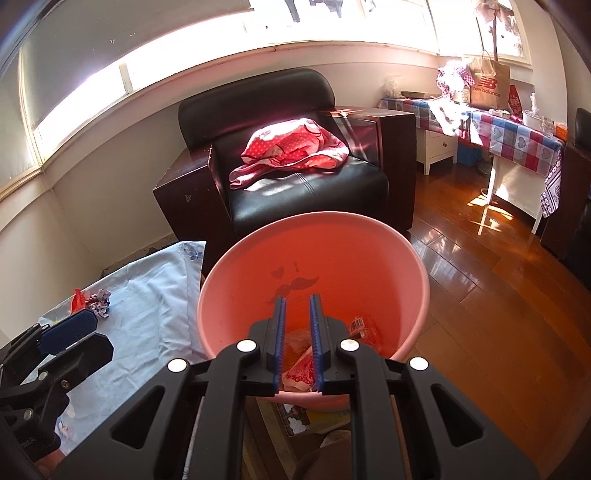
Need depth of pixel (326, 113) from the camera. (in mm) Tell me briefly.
The z-distance from the camera to pixel (326, 113) is 930 mm.
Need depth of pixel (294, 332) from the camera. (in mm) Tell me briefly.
The z-distance from the camera to pixel (294, 332) is 360 mm.
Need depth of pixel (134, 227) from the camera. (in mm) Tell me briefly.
The z-distance from the camera to pixel (134, 227) is 1195 mm.
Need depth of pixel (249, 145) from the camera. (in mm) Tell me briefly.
The z-distance from the camera to pixel (249, 145) is 802 mm.
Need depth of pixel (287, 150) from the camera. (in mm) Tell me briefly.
The z-distance from the camera to pixel (287, 150) is 861 mm.
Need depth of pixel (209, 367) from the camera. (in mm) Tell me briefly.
The z-distance from the camera to pixel (209, 367) is 67 mm.
